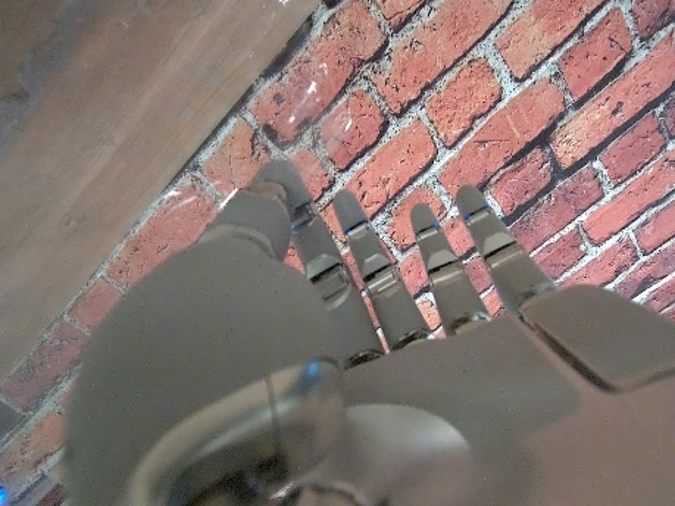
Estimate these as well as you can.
which is nearer, the point at column 422, row 21 or the point at column 125, row 81
Options: the point at column 422, row 21 | the point at column 125, row 81
the point at column 125, row 81
which is nearer, the point at column 568, row 269 or the point at column 5, row 102
Options: the point at column 568, row 269 | the point at column 5, row 102
the point at column 5, row 102
What is the depth value of the point at column 593, row 99?
Options: 0.272 m | 0.391 m
0.391 m
From where this photo was taken, how far away is the point at column 521, row 108?
Options: 0.189 m | 0.855 m | 0.089 m | 0.402 m
0.402 m
What's the camera depth reading for the point at column 575, row 141?
Options: 0.411 m | 0.582 m | 0.290 m
0.411 m
